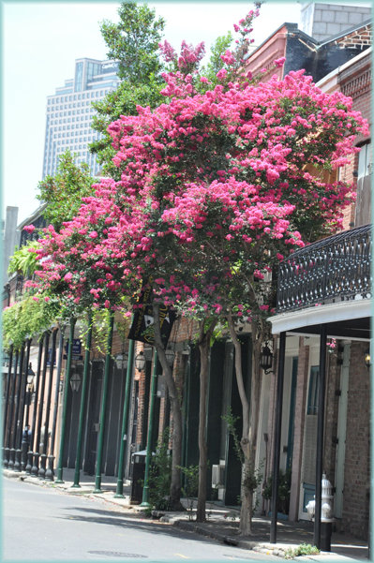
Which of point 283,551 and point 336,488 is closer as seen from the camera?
point 283,551

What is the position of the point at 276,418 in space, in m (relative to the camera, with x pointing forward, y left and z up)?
(16.97, -1.40, -2.12)

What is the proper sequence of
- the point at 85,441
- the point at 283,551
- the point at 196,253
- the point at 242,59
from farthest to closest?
the point at 85,441, the point at 242,59, the point at 196,253, the point at 283,551

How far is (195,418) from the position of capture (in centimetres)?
2819

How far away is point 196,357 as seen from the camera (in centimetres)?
2823

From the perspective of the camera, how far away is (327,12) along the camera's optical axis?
2948 cm

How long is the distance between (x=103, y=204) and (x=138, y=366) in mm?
7764

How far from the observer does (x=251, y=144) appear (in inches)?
739

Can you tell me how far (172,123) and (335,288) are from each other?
4.69 m

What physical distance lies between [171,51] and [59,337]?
72.0ft

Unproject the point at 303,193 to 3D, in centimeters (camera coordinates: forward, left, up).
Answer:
(1898, -202, 153)

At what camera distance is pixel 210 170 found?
60.5 feet

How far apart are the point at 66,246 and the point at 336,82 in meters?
6.38

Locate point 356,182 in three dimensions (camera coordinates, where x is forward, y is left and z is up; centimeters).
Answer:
(2094, -325, 190)

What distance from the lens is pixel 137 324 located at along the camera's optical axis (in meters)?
23.2

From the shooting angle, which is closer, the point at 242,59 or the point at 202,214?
the point at 202,214

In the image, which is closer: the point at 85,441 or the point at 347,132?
the point at 347,132

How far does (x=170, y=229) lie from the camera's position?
1783 cm

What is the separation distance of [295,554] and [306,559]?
40 centimetres

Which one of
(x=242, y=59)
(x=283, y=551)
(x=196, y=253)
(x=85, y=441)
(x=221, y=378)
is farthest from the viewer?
(x=85, y=441)

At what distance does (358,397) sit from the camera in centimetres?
1958

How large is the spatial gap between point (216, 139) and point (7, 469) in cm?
2388

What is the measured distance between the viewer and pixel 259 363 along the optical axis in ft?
60.8
